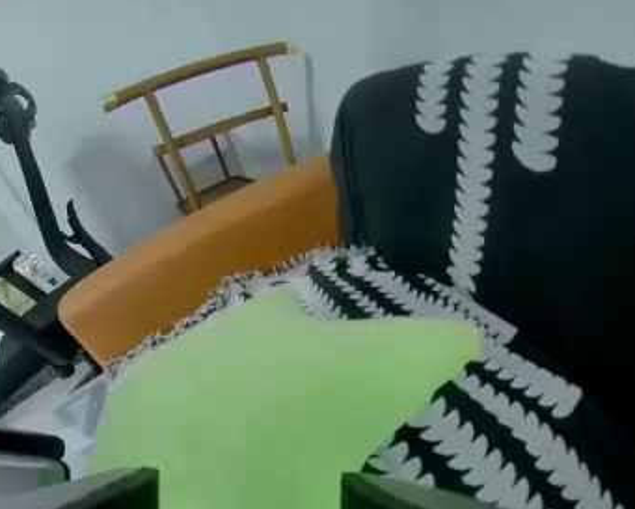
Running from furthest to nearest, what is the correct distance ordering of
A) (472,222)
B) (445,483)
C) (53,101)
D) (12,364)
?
(53,101) → (12,364) → (472,222) → (445,483)

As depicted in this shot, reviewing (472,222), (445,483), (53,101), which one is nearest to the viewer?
(445,483)

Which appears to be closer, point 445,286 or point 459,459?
point 459,459

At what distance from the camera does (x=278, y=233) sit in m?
0.470

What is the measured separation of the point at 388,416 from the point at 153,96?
59.1 centimetres

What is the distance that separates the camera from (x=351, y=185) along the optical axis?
0.473 meters

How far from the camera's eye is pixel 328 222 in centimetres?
50.4

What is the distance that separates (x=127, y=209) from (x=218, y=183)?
392mm

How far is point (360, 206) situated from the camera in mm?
476

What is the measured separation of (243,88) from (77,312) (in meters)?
0.785

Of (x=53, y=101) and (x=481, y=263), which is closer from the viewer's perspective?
(x=481, y=263)

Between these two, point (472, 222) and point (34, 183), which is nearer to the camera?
point (472, 222)

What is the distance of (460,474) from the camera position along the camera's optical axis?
0.170 m

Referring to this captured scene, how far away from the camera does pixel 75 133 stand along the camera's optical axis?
844mm

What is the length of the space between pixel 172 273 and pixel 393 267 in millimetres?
347

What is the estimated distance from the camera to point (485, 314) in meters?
0.318

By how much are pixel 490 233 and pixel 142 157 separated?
1.154 m

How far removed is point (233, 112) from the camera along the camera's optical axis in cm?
96.2

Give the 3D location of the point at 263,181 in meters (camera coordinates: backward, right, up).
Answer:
(-0.485, -0.087, 0.125)

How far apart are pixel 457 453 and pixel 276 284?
331 millimetres

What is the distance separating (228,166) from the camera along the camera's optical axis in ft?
3.747

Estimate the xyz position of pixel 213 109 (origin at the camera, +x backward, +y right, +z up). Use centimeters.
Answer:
(-106.1, -37.7, 59.1)

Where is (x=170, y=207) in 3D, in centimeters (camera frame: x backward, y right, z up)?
(-109.2, -59.3, 21.9)
